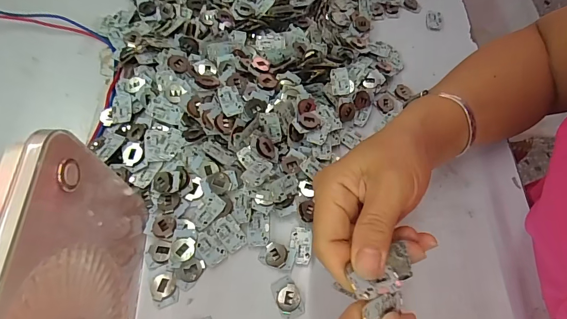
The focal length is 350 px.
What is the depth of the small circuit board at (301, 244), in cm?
29.1
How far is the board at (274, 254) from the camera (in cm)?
28.4
